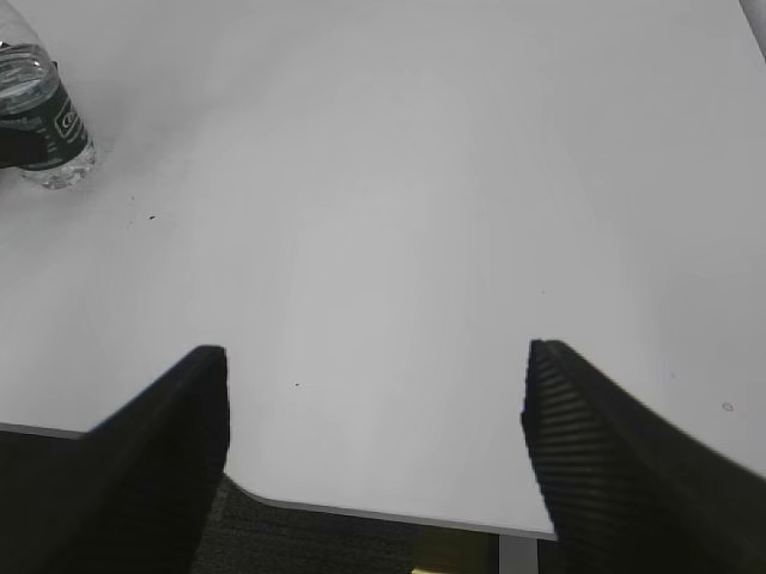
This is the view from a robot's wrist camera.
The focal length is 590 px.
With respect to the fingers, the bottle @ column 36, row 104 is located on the left.
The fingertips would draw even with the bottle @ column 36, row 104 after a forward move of 0.307 meters.
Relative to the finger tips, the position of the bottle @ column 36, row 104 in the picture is higher.
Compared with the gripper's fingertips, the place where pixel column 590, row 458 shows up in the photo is lower.
